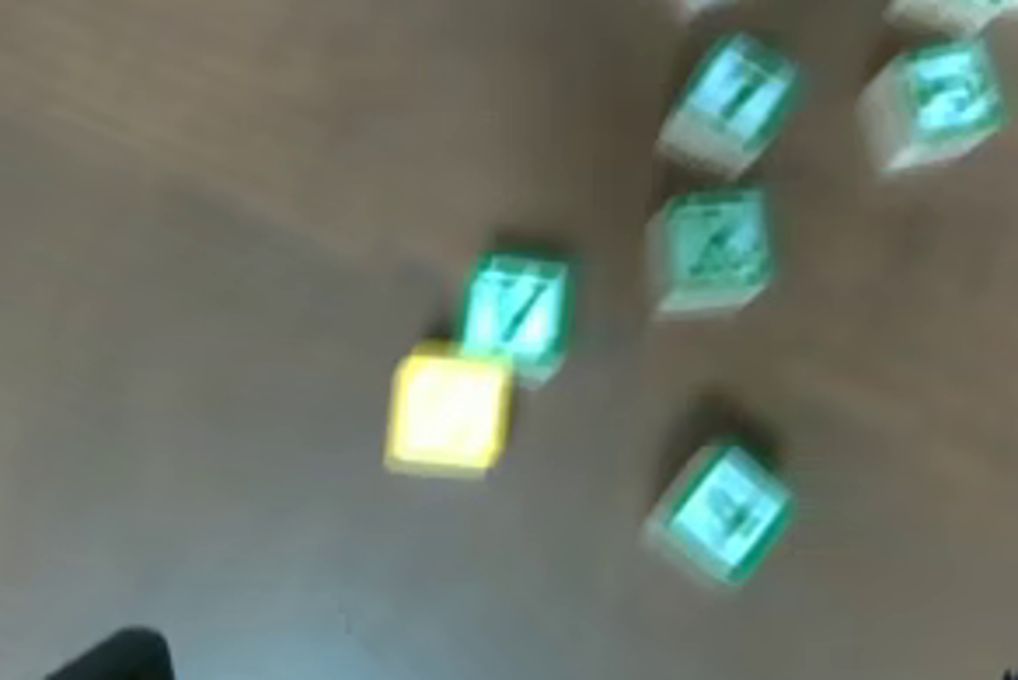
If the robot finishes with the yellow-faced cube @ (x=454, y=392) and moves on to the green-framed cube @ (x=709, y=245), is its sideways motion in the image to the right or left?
right
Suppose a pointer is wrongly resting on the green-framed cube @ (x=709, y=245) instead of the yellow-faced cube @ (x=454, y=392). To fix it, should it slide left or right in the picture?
left
